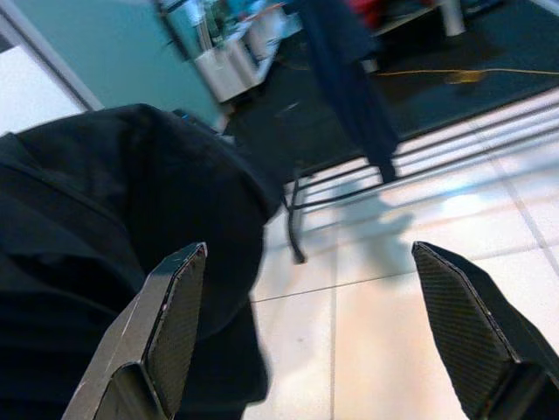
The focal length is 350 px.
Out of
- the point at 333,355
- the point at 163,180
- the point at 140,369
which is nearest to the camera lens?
the point at 140,369

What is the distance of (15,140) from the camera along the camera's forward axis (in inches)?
8.43

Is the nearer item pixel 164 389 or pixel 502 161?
pixel 164 389

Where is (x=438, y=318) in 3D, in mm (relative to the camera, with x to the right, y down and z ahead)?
(42, 30, 96)

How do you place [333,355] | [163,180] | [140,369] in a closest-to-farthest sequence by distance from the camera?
[140,369] → [163,180] → [333,355]

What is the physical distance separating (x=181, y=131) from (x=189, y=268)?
0.194 metres

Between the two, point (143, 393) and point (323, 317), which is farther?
point (323, 317)

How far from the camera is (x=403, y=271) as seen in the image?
0.941 meters

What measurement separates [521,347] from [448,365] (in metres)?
0.024

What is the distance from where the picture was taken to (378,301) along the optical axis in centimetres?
91.6

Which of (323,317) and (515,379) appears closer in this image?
(515,379)

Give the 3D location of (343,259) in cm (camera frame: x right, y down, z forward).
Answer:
(18.3, 15.4, 105.2)

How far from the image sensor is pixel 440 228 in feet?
3.225

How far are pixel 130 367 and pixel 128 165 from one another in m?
0.195

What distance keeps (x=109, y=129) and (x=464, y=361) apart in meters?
0.224

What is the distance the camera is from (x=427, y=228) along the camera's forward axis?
3.287 ft

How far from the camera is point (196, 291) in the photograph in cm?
10.1

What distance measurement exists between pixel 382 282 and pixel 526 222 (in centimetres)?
38.3

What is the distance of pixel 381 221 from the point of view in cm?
109.3

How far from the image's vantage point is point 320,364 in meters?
0.871

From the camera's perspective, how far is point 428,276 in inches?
4.08

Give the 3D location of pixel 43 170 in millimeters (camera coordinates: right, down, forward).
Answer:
(-127, -20, 190)
